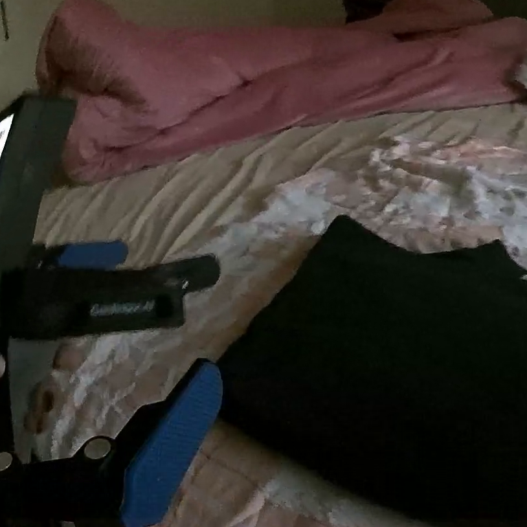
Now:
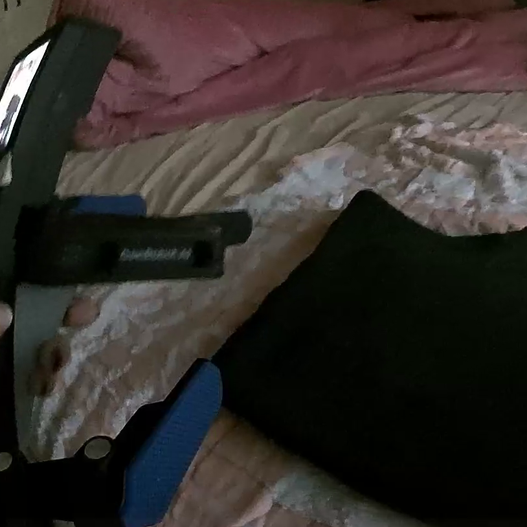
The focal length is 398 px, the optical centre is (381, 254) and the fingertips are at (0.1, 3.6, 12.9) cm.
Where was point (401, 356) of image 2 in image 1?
[376, 365]
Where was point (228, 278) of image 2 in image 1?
[217, 305]
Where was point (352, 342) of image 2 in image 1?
[331, 355]
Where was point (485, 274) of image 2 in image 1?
[458, 286]
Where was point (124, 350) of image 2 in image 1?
[128, 372]
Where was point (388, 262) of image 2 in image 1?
[363, 282]
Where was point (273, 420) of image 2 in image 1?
[263, 427]
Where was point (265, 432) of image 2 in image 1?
[258, 438]
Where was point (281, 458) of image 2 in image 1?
[271, 460]
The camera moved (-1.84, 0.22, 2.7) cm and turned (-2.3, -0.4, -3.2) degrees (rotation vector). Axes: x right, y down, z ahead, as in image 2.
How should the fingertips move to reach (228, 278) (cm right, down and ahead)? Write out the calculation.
In image 1: (217, 305)
Lens distortion: too large to triangulate
Depth by eye ≈ 33.0 cm
Right of the camera ≈ -13.4 cm
Down from the camera ≈ 2.0 cm
From the fingertips = (right, down, depth) - fingertips = (-13.4, 2.0, 33.0) - (0.1, 3.6, 12.9) = (-13.5, -1.6, 20.1) cm
Between the fingers? no
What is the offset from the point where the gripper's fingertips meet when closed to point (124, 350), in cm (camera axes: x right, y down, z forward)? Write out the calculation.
In image 1: (128, 372)
Lens distortion: too large to triangulate
Depth by eye ≈ 25.6 cm
Right of the camera ≈ -19.9 cm
Down from the camera ≈ 7.4 cm
From the fingertips = (right, down, depth) - fingertips = (-19.9, 7.4, 25.6) - (0.1, 3.6, 12.9) = (-20.0, 3.8, 12.7) cm
Between the fingers? no
